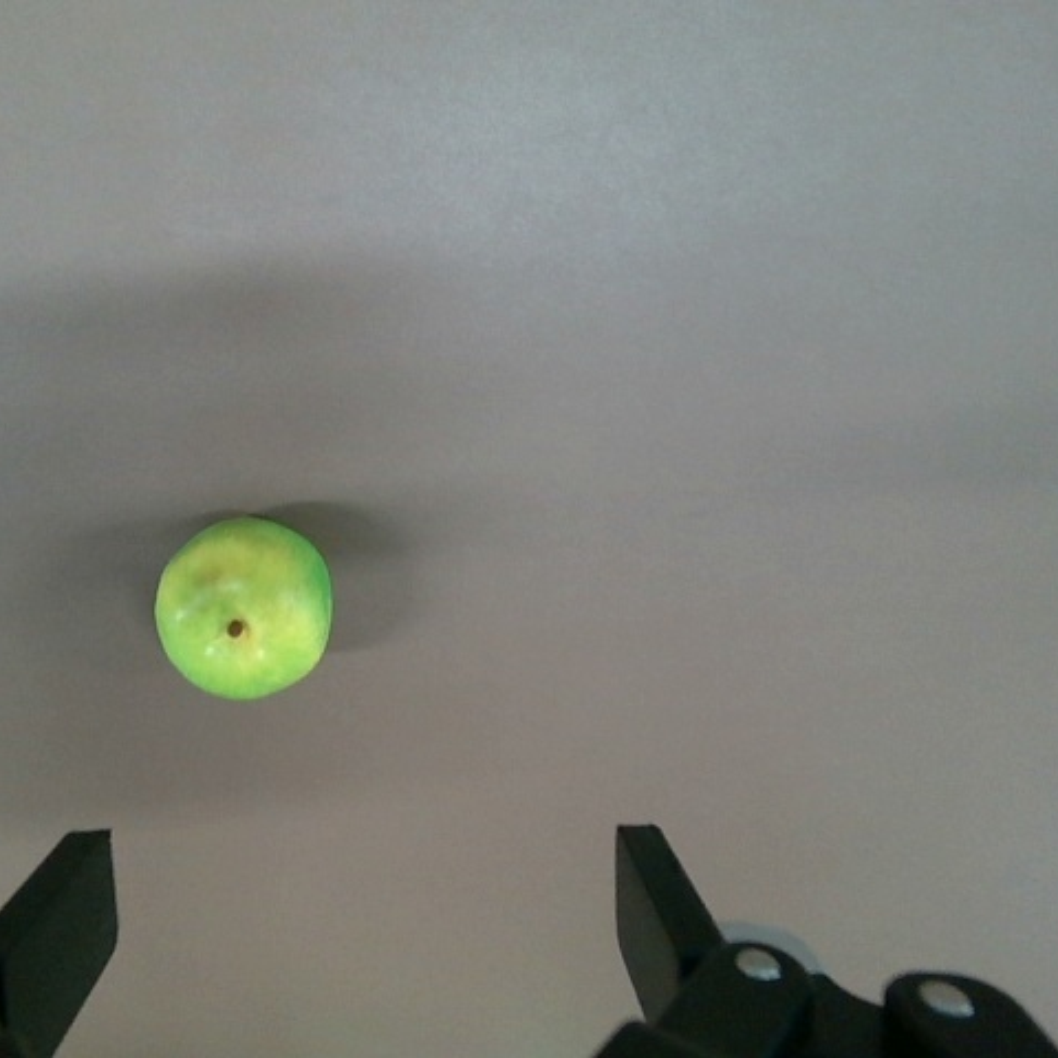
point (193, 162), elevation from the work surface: 0.0 cm
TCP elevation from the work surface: 26.8 cm
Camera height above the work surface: 40.2 cm
